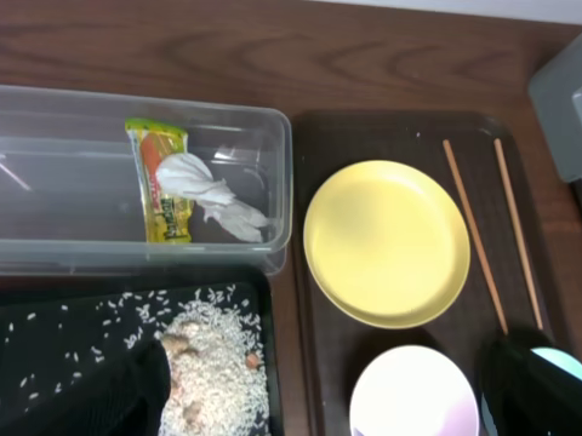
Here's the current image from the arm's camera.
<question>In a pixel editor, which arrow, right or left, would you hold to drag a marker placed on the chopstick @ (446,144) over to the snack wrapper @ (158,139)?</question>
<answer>left</answer>
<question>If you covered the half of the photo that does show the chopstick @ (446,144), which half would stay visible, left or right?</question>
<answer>left</answer>
